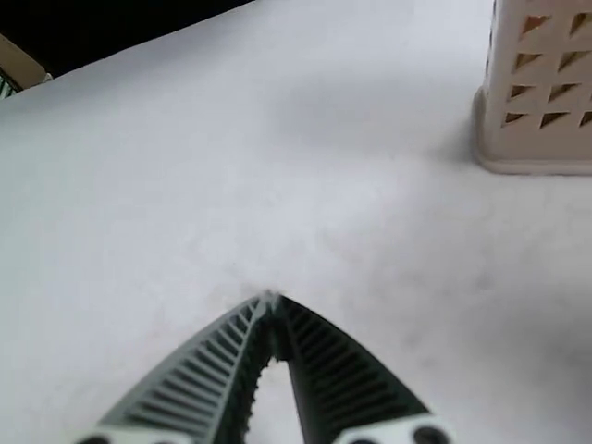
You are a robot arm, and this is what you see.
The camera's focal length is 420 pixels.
Question: Could you figure out which of point x=372, y=278 and the white table at pixel x=232, y=166 is farther away?
Answer: The white table at pixel x=232, y=166, by depth.

Question: Tell me the distance from the camera to point x=505, y=16. A rough figure will do.
Answer: 162 mm from the camera.

Question: So how far away from us is point x=502, y=358 in this picture? A rough figure will do.
Answer: About 167 mm from the camera.

Question: Of point x=482, y=395 and point x=57, y=425, which sits deeper in the scene?
Answer: Farther: point x=57, y=425

